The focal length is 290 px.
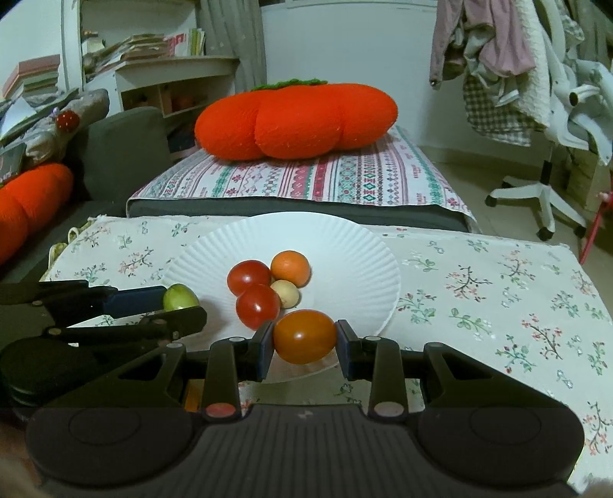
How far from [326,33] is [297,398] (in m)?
1.895

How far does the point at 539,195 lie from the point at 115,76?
73.05 inches

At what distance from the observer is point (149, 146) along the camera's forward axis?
52.5 cm

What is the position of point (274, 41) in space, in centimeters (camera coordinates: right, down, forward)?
(-19.7, -143.2, 145.0)

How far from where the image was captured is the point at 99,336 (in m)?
0.107

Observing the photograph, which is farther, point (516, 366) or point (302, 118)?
point (302, 118)

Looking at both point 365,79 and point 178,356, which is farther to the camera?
point 365,79

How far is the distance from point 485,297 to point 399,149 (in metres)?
0.323

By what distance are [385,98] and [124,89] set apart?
102.8 centimetres

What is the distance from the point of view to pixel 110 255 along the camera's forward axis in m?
0.342

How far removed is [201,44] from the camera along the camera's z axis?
139.2 centimetres

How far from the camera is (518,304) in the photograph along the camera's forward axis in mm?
239

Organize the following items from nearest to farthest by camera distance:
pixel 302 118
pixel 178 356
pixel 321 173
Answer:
pixel 178 356 < pixel 302 118 < pixel 321 173

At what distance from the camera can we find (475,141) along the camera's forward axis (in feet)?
4.781

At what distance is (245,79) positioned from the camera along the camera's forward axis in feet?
4.932

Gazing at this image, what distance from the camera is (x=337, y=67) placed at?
1.469m

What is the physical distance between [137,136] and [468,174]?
1654 mm

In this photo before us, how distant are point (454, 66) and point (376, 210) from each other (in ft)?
3.058

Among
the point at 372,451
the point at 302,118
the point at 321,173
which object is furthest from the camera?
the point at 321,173

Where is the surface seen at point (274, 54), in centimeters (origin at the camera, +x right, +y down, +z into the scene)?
(-19.6, -135.2, 151.4)

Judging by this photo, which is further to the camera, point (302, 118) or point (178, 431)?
point (302, 118)

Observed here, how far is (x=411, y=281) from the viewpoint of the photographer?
0.285 m

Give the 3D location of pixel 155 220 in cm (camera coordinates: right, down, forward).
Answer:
(-22.2, -6.0, 38.3)
